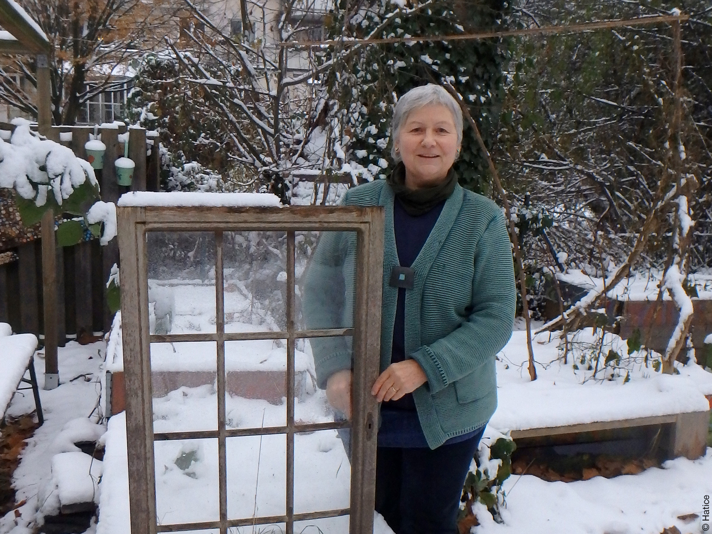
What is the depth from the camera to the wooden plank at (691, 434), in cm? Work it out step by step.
Edges: (693, 411), (688, 459)
Actual size parallel to the image plane ≈ 24.7 cm
Apparent size = √((693 - 688)² + (459 - 411)²) = 48 px
Focal length ≈ 570 px
Depth = focal length × actual size / apparent size = 570 × 24.7 / 48 = 293.3 cm
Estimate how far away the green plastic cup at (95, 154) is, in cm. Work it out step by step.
Edges: (95, 139), (95, 169)
Actual size parallel to the image plane ≈ 22.1 cm
Apparent size = 169 - 139 = 30 px
Depth = focal length × actual size / apparent size = 570 × 22.1 / 30 = 419.9 cm
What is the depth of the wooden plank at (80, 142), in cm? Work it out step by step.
Edges: (87, 126), (81, 158)
Actual size parallel to the image plane ≈ 24.2 cm
Apparent size = √((87 - 81)² + (158 - 126)²) = 33 px
Depth = focal length × actual size / apparent size = 570 × 24.2 / 33 = 418.0 cm
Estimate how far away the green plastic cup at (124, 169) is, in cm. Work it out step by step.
Edges: (124, 156), (124, 185)
Actual size parallel to the image plane ≈ 21.7 cm
Apparent size = 185 - 156 = 29 px
Depth = focal length × actual size / apparent size = 570 × 21.7 / 29 = 426.5 cm
